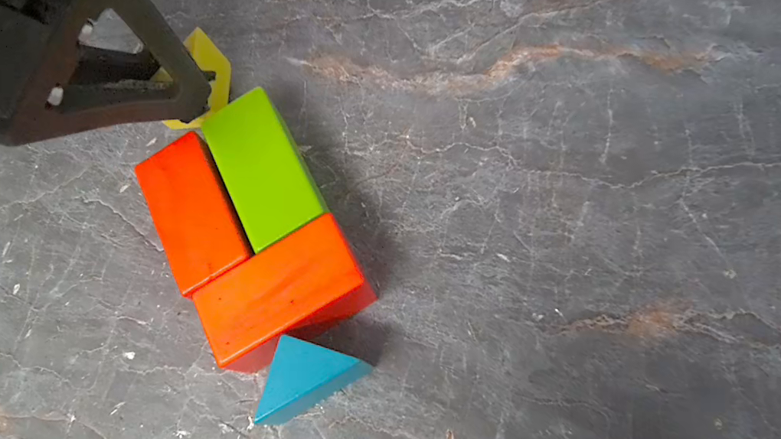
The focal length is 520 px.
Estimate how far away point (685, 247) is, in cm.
18.9
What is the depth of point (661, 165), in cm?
19.8
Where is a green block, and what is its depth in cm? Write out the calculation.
Location: (258, 160)
Opposite edges: (225, 186), (297, 150)
Size in the image = √((297 - 225)² + (186 - 150)²) = 80 px
Physical size ≈ 3.1 cm
Depth = focal length × physical size / size in the image = 520 × 3.1 / 80 = 20.1 cm
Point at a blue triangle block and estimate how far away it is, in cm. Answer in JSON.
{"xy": [314, 371], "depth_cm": 17.5}
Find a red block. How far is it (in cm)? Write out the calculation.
Location: (197, 221)
Opposite edges: (155, 228), (227, 197)
Size in the image = √((227 - 155)² + (228 - 197)²) = 78 px
Physical size ≈ 3.1 cm
Depth = focal length × physical size / size in the image = 520 × 3.1 / 78 = 20.7 cm
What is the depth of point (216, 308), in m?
0.189
